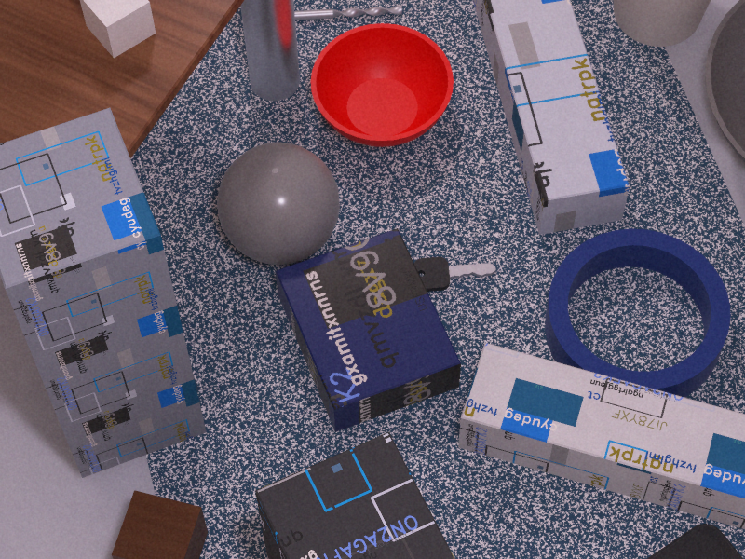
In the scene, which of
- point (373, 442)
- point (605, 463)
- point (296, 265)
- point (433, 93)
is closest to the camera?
point (373, 442)

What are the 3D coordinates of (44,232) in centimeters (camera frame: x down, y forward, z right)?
(-2.0, 74.2, -13.9)

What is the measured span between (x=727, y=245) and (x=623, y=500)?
16.6 centimetres

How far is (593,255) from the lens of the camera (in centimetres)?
94.5

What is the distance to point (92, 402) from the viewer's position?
2.773ft

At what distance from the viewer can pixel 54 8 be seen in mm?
874

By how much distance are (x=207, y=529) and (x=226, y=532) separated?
1.0 cm

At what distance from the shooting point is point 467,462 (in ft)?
2.997

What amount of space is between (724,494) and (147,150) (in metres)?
0.382

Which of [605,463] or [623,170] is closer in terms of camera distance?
[605,463]

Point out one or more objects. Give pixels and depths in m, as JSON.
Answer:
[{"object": "block", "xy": [118, 22], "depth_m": 0.841}]

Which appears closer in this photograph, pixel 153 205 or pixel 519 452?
pixel 519 452

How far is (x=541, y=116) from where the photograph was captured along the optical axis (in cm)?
97.2

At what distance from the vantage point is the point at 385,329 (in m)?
0.918

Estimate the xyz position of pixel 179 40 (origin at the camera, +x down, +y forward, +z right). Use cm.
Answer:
(-11.8, 86.4, -9.6)

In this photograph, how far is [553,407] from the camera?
0.885 metres

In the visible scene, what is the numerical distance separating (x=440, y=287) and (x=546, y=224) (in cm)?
6.9

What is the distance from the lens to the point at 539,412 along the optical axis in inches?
34.82
